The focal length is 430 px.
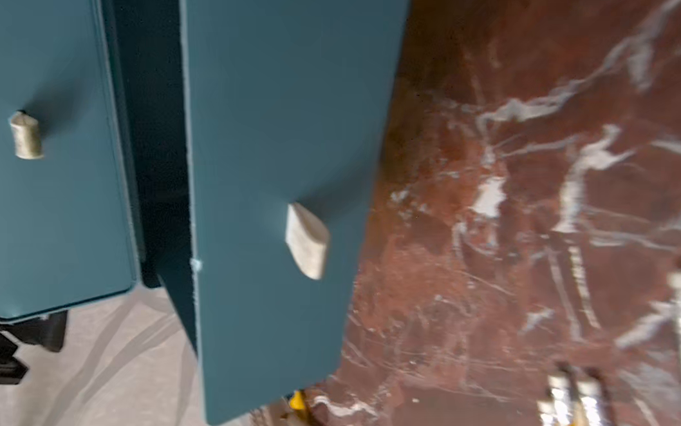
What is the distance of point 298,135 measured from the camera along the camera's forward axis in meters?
0.139

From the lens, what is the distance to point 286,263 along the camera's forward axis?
16.0 centimetres

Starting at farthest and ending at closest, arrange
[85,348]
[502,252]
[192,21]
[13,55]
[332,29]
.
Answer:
[85,348] > [502,252] > [13,55] > [332,29] > [192,21]

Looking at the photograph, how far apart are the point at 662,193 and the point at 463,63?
101 millimetres

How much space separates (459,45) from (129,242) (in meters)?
0.194

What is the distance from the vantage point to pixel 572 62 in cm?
17.9

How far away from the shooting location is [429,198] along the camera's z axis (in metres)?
0.251

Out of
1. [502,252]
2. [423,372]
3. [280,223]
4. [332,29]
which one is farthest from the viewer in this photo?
[423,372]

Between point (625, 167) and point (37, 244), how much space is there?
0.257m

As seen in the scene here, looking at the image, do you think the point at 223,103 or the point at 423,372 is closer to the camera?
the point at 223,103

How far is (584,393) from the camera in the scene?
0.597 feet

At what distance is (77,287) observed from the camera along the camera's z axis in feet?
0.732

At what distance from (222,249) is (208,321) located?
0.091 ft

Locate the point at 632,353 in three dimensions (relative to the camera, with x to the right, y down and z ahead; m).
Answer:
(0.111, 0.051, 0.171)

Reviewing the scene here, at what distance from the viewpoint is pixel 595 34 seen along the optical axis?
171mm

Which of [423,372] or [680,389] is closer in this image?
[680,389]

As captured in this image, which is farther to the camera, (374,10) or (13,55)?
(13,55)

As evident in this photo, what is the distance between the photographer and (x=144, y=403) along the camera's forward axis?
2.112 feet

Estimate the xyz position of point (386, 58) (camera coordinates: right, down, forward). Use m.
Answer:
(0.014, -0.045, 0.145)

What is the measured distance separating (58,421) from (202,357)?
2.010ft

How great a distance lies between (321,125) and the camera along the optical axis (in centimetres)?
14.3

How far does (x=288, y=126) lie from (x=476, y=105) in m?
0.117

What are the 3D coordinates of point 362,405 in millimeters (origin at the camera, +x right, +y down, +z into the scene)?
(17, 150, 349)
